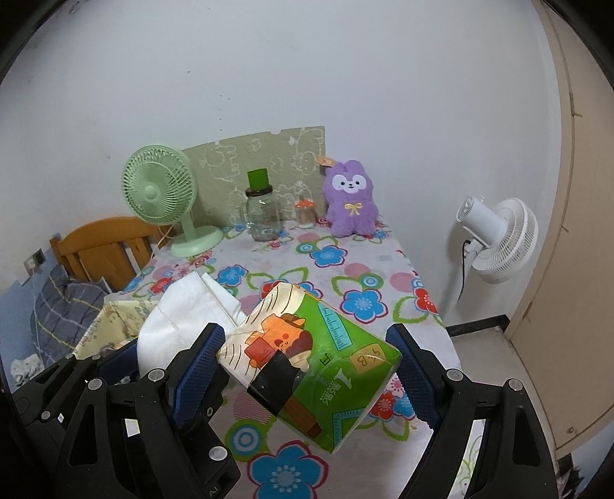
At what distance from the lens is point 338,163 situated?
0.627 meters

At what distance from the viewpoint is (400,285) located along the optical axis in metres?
0.419

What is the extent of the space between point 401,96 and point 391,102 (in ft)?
0.140

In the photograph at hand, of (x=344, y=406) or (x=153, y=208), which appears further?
(x=153, y=208)

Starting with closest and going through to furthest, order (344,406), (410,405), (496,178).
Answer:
1. (344,406)
2. (410,405)
3. (496,178)

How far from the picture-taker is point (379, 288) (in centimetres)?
41.6

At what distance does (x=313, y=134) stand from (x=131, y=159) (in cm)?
49.3

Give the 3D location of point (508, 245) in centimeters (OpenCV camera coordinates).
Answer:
(57.1, -4.9, 48.0)

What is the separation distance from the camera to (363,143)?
1.996 feet

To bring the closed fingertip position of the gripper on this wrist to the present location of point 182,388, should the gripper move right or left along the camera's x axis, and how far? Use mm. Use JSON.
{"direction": "left", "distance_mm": 43}

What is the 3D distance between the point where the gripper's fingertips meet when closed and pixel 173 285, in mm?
88

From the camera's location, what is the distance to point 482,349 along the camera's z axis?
95.2cm

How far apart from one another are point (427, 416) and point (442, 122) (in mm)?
789

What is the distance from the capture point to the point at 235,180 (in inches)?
26.66

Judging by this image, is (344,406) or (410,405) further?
(410,405)

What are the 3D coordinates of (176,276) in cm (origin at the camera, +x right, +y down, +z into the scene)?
(-31.8, 3.2, 52.4)

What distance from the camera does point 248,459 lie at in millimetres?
189

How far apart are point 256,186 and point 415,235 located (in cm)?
54.9

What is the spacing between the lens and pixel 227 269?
52.4 cm

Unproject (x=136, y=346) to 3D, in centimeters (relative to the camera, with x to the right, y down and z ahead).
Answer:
(-11.5, 5.7, 12.4)

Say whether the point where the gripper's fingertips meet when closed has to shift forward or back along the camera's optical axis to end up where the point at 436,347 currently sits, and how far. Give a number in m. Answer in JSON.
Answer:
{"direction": "forward", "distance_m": 0.160}

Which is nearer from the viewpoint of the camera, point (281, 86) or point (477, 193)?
point (281, 86)

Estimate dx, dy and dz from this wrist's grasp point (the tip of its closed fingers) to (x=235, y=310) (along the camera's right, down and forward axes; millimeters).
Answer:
(-42, -8, 5)

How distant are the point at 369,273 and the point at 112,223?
94.7 cm

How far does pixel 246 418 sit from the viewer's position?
0.772 feet

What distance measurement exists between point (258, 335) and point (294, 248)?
1.545 ft

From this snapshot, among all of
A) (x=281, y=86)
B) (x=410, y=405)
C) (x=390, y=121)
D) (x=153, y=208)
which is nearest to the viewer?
(x=410, y=405)
